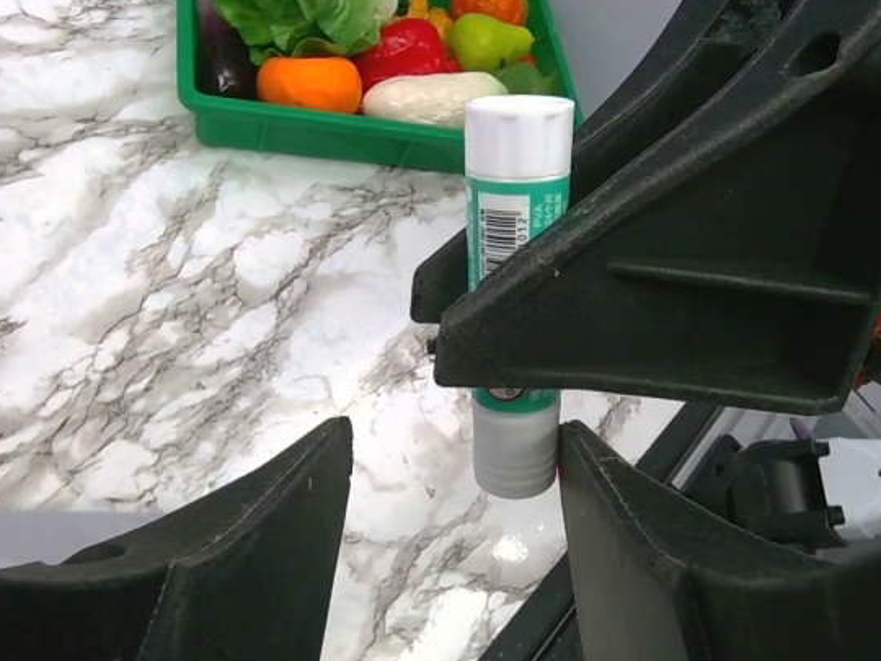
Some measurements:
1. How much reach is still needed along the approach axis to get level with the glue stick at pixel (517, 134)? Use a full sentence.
For the fingertips to be even with the glue stick at pixel (517, 134), the arm must advance 1.6 cm.
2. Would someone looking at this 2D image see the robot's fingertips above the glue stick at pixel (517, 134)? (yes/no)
No.
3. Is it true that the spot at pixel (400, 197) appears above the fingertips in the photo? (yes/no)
Yes.
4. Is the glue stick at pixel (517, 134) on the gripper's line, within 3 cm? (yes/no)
No.
